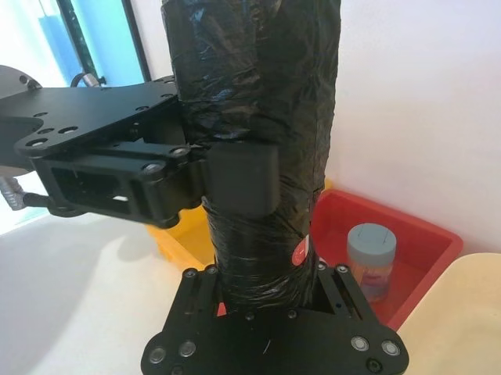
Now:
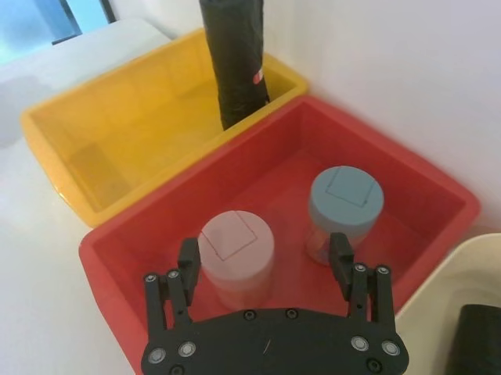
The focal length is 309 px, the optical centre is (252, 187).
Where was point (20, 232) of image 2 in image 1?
[130, 298]
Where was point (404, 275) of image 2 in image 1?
[419, 282]
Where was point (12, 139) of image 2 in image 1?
[115, 237]
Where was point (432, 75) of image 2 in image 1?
[408, 166]
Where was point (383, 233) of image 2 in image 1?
[404, 276]
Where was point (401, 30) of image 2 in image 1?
[384, 144]
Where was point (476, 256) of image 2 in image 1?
[468, 274]
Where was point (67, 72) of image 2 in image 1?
hidden
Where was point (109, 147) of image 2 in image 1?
[189, 237]
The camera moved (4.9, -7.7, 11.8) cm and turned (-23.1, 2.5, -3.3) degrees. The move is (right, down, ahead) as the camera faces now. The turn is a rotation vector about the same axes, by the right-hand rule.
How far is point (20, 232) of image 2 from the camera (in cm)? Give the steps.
In image 1: (130, 298)
Lens distortion: small
Corrected for the turn = (130, 298) rotated by (23.1, -2.5, 3.3) degrees = (119, 163)
Disparity in x = 119 - 20 = 99 px
Pixels from centre = 119 - 252 = -133 px
Depth = (focal length · move right - pixels from centre · move ahead) / disparity = (309 · 4.9 - (-133) · 11.8) / 99 = (1514.1 - (-1569.4)) / 99 = 3083.5 / 99 = 31.1 cm
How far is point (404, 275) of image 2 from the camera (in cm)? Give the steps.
In image 1: (419, 282)
Lens distortion: small
Corrected for the turn = (419, 282) rotated by (23.1, -2.5, 3.3) degrees = (393, 162)
Disparity in y = 162 - 275 = -113 px
Pixels from centre = 162 - 187 = -25 px
Depth = (focal length · move down - pixels from centre · move ahead) / disparity = (309 · (-7.7) - (-25) · 11.8) / (-113) = (-2379.3 - (-295)) / (-113) = -2084.3 / (-113) = 18.4 cm
